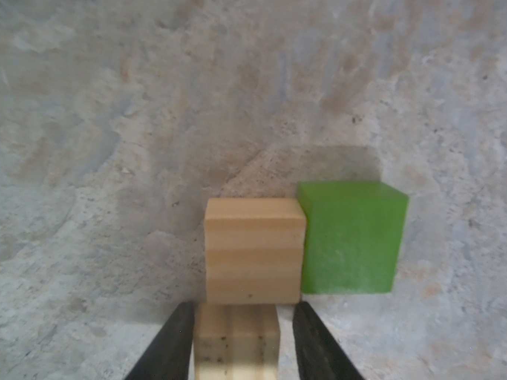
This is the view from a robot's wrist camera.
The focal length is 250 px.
Consider the tan block at <235, 343>. Is the green cube at <351, 239> to its right or its left in the image?
right

Within the camera frame, is the tan block at <235, 343> situated up or down from the green cube at <351, 239>?
down

